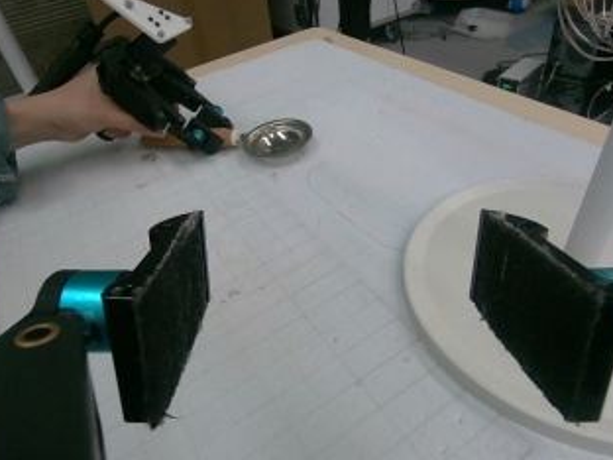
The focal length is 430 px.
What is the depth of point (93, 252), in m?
0.36
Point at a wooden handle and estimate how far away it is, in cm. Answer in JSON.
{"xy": [175, 140], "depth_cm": 47.1}
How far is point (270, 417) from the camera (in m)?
0.23
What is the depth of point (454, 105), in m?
0.47
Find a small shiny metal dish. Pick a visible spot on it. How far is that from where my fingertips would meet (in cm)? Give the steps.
Where the fingertips would meet: pixel (331, 255), depth ≈ 11.2 cm
Small shiny metal dish: pixel (278, 138), depth ≈ 44.4 cm
Ahead = object depth - fingertip depth = 44.4 - 11.2 = 33.2 cm
Right of the fingertips ≈ -2.8 cm
Down from the fingertips ≈ -9.7 cm
Straight-line distance = √(ahead² + right² + down²) = √(33.2² + (-2.8)² + (-9.7)²) = 34.7 cm
